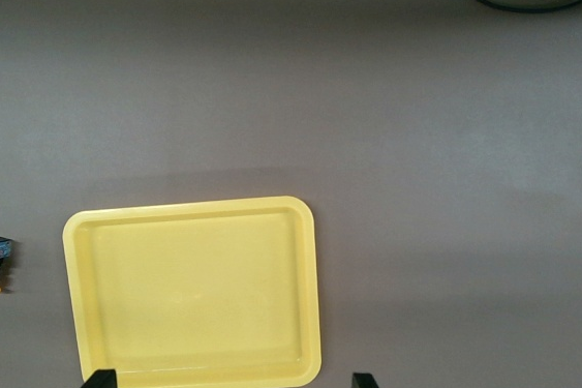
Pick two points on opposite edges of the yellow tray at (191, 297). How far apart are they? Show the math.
Real size ~ 33.4 cm
Edges: (72, 306), (317, 289)
Size in the image = sqrt((317 - 72)**2 + (306 - 289)**2) = 246 px
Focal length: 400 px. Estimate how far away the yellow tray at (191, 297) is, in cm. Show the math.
Depth = focal length * real size / size in the image = 400 * 33.4 / 246 = 54.3 cm
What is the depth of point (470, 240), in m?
0.553
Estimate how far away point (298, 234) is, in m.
0.544
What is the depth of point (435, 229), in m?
0.551
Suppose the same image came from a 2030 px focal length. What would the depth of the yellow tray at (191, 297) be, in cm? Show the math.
Depth = focal length * real size / size in the image = 2030 * 33.4 / 246 = 275.6 cm
